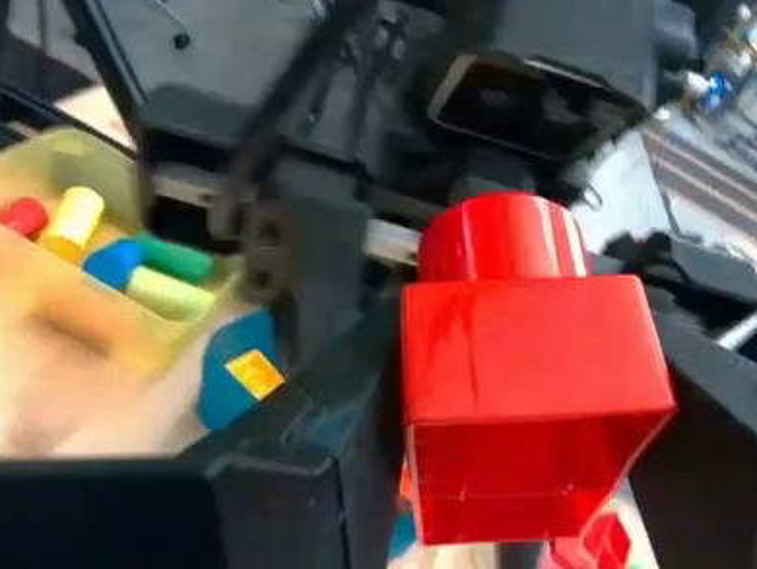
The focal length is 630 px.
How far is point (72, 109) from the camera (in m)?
0.622
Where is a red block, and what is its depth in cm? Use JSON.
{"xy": [538, 404], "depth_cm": 7.3}
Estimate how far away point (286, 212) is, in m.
0.155
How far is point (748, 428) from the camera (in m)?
0.063
